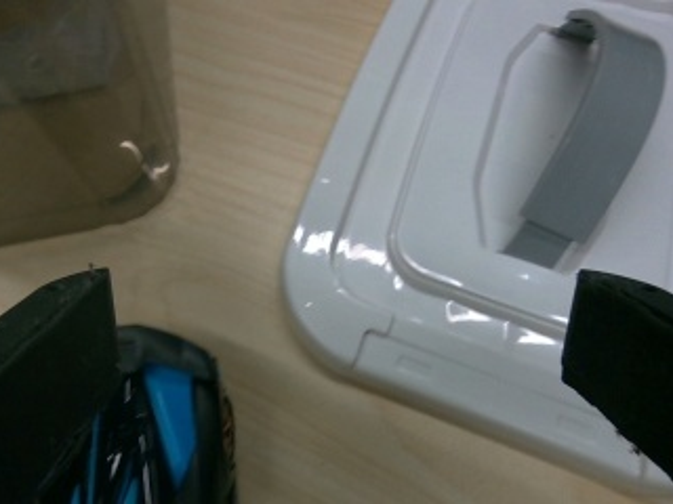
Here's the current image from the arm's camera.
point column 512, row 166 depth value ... 20.1 centimeters
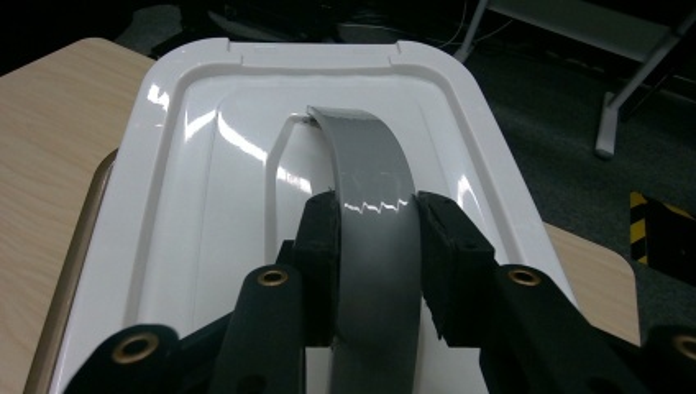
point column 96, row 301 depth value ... 11.8 centimeters
